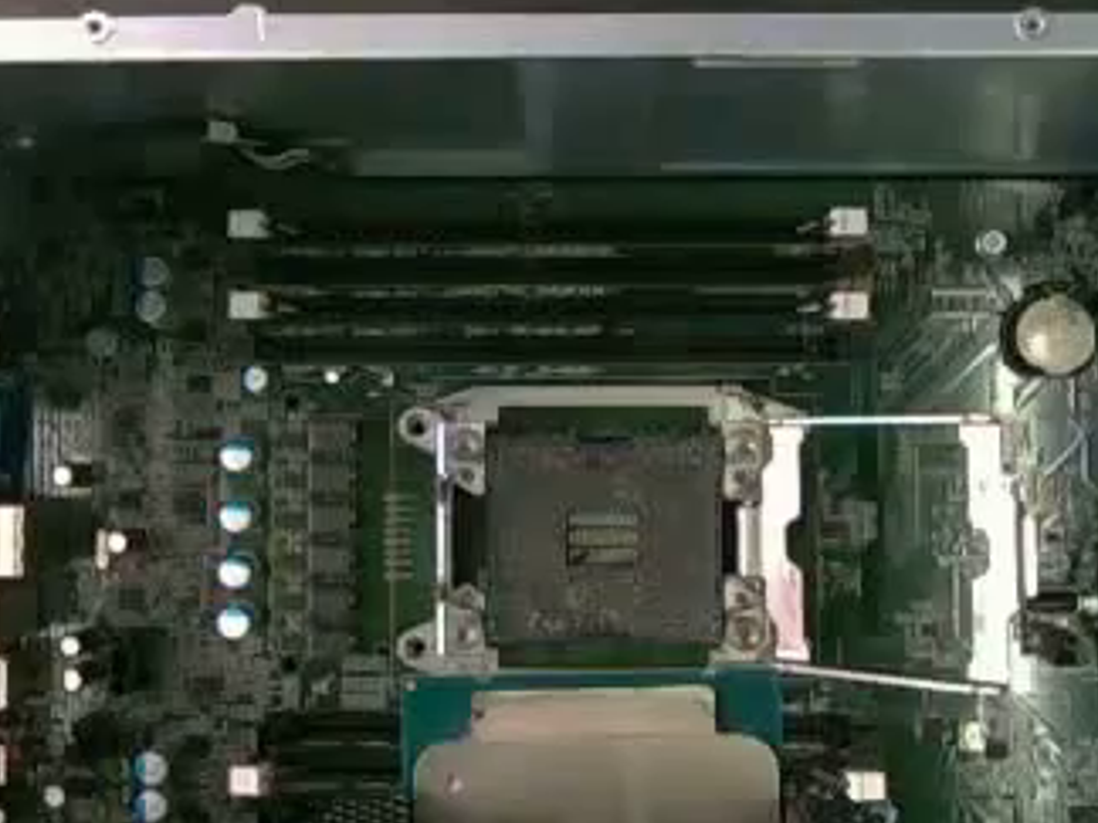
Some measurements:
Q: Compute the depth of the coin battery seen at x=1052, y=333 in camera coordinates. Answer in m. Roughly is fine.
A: I'd estimate 0.34 m.
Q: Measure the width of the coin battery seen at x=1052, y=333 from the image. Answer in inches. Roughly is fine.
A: Around 1 in across.
